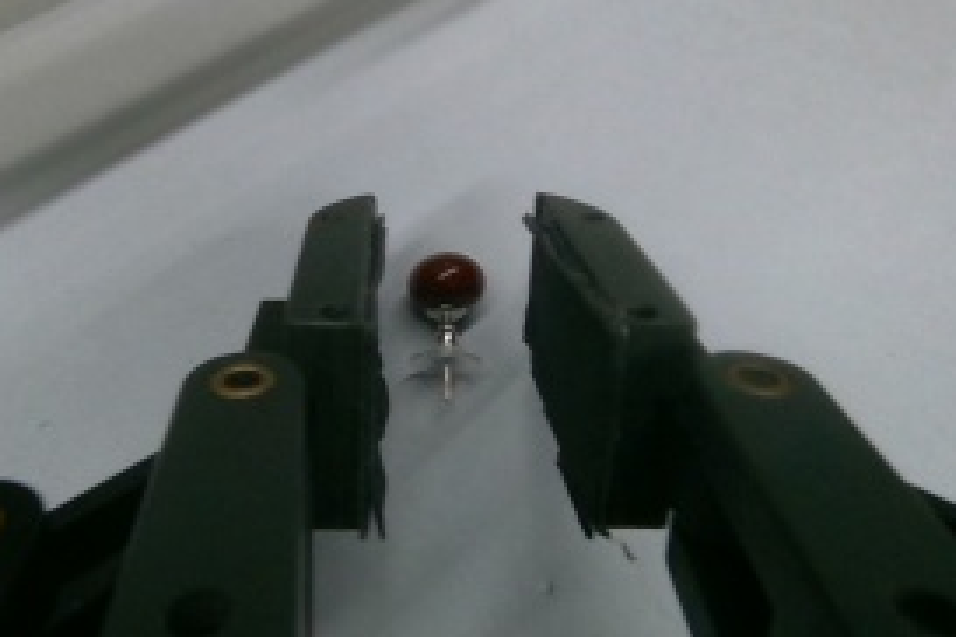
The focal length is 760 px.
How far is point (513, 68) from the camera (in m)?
0.140
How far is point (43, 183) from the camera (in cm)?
12.5
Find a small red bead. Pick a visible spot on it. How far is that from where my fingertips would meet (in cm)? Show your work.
Where the fingertips would meet: at (443, 267), depth ≈ 11.4 cm
Small red bead: at (446, 281), depth ≈ 11.2 cm
Ahead = object depth - fingertip depth = 11.2 - 11.4 = -0.2 cm
Right of the fingertips ≈ 0.0 cm
Down from the fingertips ≈ 0.2 cm
Total distance = √(ahead² + right² + down²) = √((-0.2)² + 0.0² + 0.2²) = 0.3 cm
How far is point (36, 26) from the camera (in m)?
0.139
